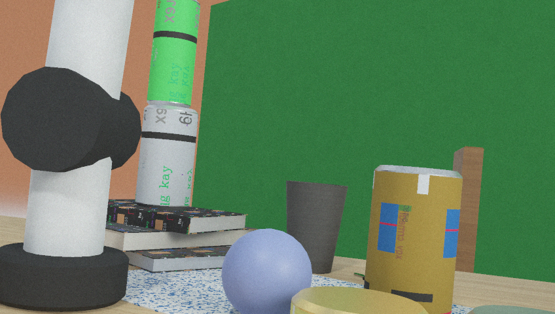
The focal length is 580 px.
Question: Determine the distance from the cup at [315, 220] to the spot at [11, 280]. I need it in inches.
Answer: around 13.2 inches

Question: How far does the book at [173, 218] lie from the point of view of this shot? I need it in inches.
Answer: around 24.4 inches

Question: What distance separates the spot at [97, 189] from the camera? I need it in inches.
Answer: around 16.8 inches

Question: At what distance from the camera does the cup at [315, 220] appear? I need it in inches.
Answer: around 25.3 inches

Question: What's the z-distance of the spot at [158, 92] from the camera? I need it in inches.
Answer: around 27.0 inches

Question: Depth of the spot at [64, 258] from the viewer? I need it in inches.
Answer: around 16.0 inches

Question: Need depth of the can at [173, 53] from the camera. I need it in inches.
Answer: around 27.0 inches

